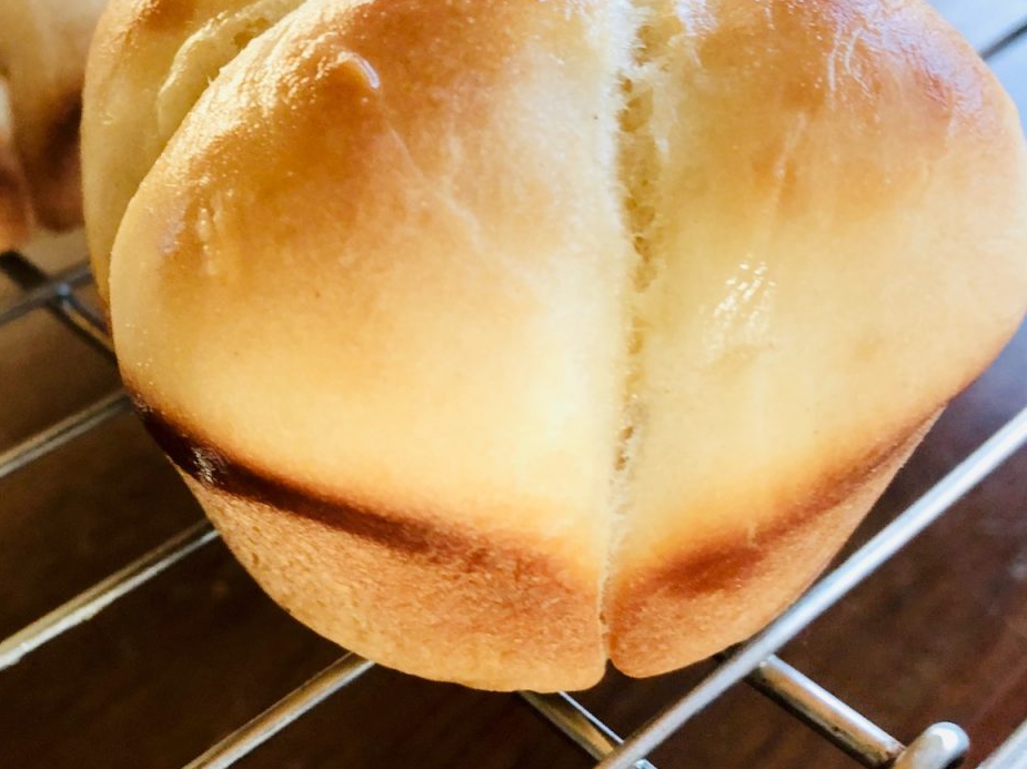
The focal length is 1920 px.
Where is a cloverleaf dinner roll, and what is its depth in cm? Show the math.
Location: (542, 248)
Edges: (91, 206), (1026, 295)
Size in the image = √((1026 − 91)² + (295 − 206)²) = 939 px
Actual size ≈ 7.7 cm
Distance from the camera = focal length × actual size ÷ size in the image = 1920 × 7.7 ÷ 939 = 15.7 cm
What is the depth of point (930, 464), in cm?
20.6
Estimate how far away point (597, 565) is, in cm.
15.7
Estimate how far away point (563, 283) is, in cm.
15.1
